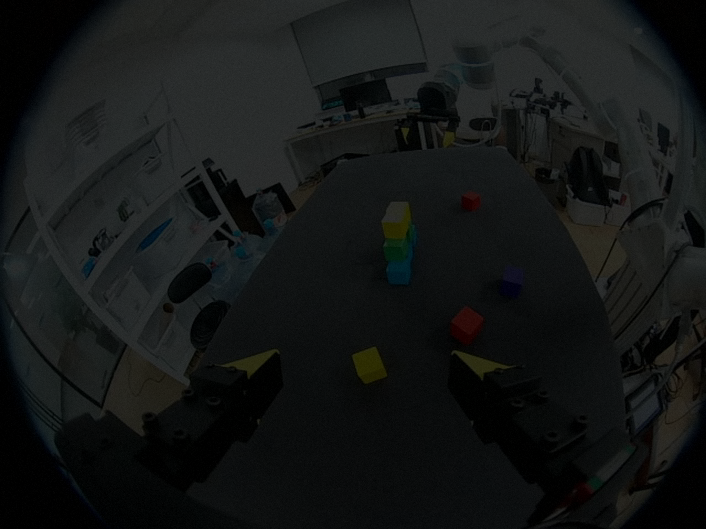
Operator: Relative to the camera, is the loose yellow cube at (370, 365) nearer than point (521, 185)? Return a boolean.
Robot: True
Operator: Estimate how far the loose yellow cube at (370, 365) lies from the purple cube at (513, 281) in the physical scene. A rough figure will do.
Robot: 218 mm.
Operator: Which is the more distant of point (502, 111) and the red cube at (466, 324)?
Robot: Point (502, 111).
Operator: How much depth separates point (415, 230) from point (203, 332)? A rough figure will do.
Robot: 550 mm.
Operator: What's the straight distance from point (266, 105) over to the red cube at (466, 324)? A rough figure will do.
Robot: 3171 mm.
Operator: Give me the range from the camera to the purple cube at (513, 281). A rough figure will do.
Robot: 269 mm.
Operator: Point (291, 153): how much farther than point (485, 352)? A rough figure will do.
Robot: 2509 mm.
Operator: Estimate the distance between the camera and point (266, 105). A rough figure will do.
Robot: 2183 mm.
